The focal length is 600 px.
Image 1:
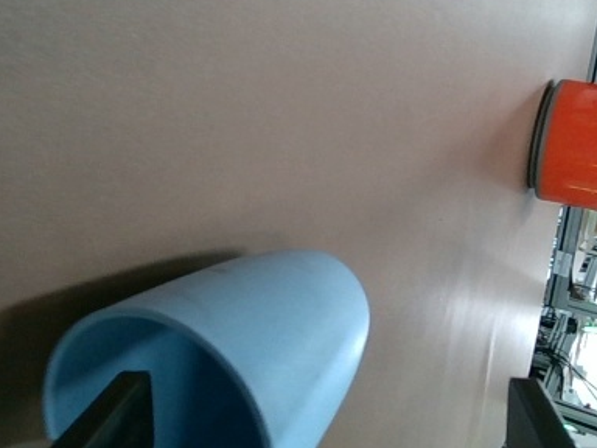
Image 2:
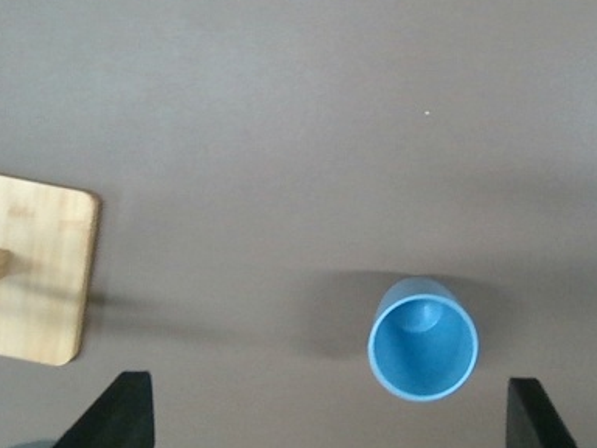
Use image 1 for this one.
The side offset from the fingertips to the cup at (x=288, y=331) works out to 14 millimetres left.
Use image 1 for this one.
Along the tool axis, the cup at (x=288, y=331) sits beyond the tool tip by 18 millimetres.
